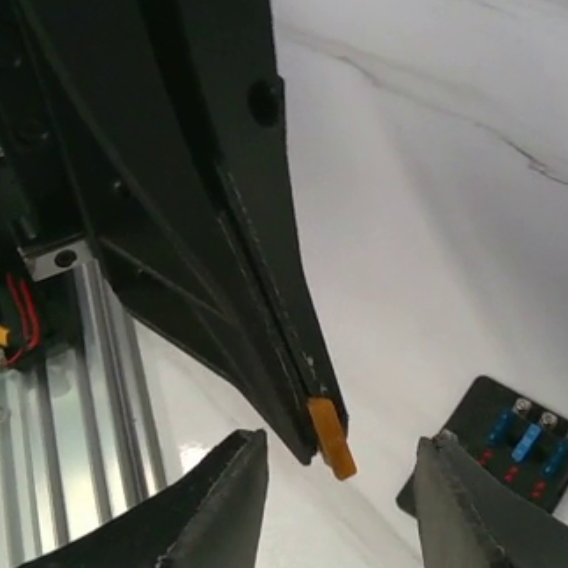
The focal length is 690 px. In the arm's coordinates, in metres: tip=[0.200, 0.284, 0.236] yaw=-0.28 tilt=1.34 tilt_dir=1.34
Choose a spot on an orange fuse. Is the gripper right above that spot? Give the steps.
Orange fuse: pixel (333, 436)
Going straight down, the gripper lands at: (338, 461)
Error right in the picture ≈ -0.001 m
Error up in the picture ≈ 0.006 m
Picture right, in the arm's axes = (cos(yaw), sin(yaw)) = (cos(-0.28), sin(-0.28)) = (0.961, -0.276)
Picture up, in the arm's axes = (-sin(yaw), cos(yaw)) = (0.276, 0.961)
Move = error right × picture right + error up × picture up = -0.001 × (0.961, -0.276) + 0.006 × (0.276, 0.961) = (0.001, 0.006) m
Goal = tip + move = (0.200, 0.284) + (0.001, 0.006) = (0.201, 0.290) m
Distance to move = √(0.001² + 0.006²) = 0.006 m
Lined up (within 0.02 m)? 0.006 < 0.02, so yes
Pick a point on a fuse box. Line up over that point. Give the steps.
Fuse box: pixel (524, 447)
Going straight down, the gripper lands at: (338, 461)
Error right in the picture ≈ 0.046 m
Error up in the picture ≈ 0.060 m
Picture right, in the arm's axes = (cos(yaw), sin(yaw)) = (cos(-0.28), sin(-0.28)) = (0.961, -0.276)
Picture up, in the arm's axes = (-sin(yaw), cos(yaw)) = (0.276, 0.961)
Move = error right × picture right + error up × picture up = 0.046 × (0.961, -0.276) + 0.060 × (0.276, 0.961) = (0.061, 0.045) m
Goal = tip + move = (0.200, 0.284) + (0.061, 0.045) = (0.261, 0.329) m
Distance to move = √(0.061² + 0.045²) = 0.076 m
Lined up before moving (within 0.02 m)? 0.076 ≥ 0.02, so no
